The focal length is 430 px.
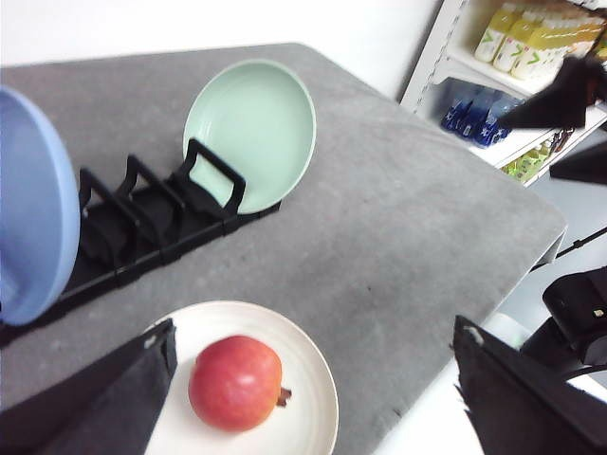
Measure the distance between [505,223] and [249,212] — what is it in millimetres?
480

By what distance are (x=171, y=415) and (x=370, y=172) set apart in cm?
52.8

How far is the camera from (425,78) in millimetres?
1714

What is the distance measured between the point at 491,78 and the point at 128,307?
153.2cm

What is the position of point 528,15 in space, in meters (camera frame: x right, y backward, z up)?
(0.719, -1.460, 0.713)

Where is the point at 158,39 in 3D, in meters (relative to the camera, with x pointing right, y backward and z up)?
(-0.327, -0.903, 0.391)

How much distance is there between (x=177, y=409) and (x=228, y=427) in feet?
0.215

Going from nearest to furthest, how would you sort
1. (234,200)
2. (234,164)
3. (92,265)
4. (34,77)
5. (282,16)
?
(92,265) → (234,200) → (234,164) → (34,77) → (282,16)

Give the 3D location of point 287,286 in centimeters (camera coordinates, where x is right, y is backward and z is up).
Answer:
(-3.4, -53.0, -7.4)

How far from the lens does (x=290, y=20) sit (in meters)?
1.129

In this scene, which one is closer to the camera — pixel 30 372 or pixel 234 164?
pixel 30 372

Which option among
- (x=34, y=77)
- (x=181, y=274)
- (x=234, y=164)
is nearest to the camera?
(x=181, y=274)

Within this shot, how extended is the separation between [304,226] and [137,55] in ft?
1.729

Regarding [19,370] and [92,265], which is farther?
[92,265]

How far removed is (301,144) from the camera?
550 millimetres

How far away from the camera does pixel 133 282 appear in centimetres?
47.4

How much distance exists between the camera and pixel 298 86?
541 mm

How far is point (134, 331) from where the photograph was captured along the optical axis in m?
0.434

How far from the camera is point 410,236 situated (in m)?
0.674

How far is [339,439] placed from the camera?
0.411m

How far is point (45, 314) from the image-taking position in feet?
1.317

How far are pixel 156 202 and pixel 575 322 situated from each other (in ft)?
1.654

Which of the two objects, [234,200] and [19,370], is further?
[234,200]
